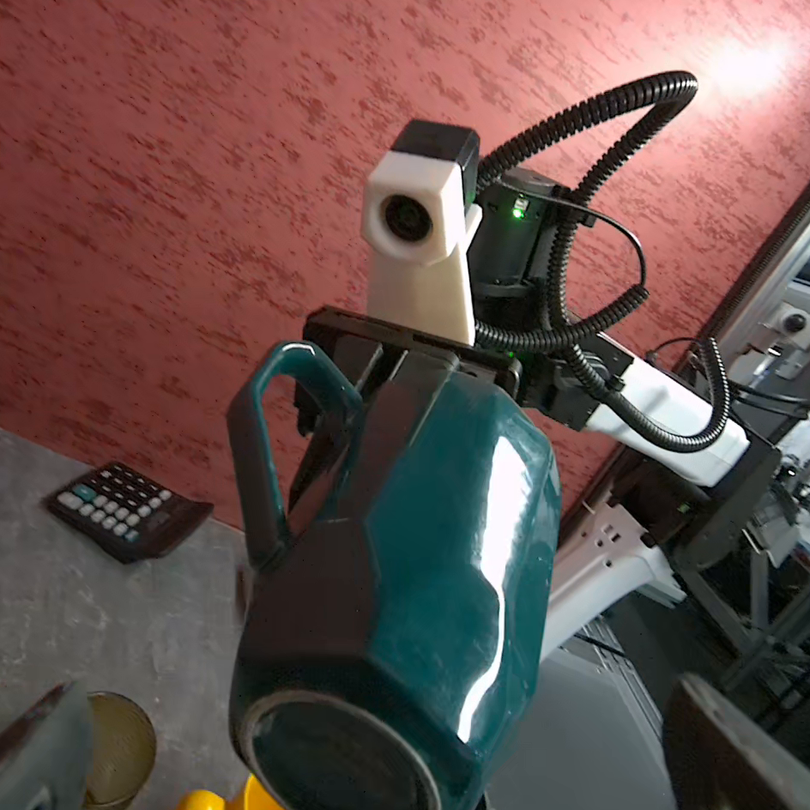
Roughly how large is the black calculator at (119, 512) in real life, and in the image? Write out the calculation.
Real size ≈ 14.1 cm
Edge pixels: (65, 487), (181, 540)
Size in the image = sqrt((181 - 65)^2 + (540 - 487)^2) = 128 px
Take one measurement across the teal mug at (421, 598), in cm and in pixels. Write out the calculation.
Real size ≈ 7.7 cm
Edge pixels: (252, 598), (547, 598)
Size in the image = 547 - 252 = 295 px
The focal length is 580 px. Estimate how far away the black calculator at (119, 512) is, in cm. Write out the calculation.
Distance = focal length * real size / size in the image = 580 * 14.1 / 128 = 63.9 cm
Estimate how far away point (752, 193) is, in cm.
73.9
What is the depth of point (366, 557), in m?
0.13
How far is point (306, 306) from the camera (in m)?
0.73
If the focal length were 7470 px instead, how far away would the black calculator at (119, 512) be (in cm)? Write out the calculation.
Distance = focal length * real size / size in the image = 7470 * 14.1 / 128 = 822.9 cm
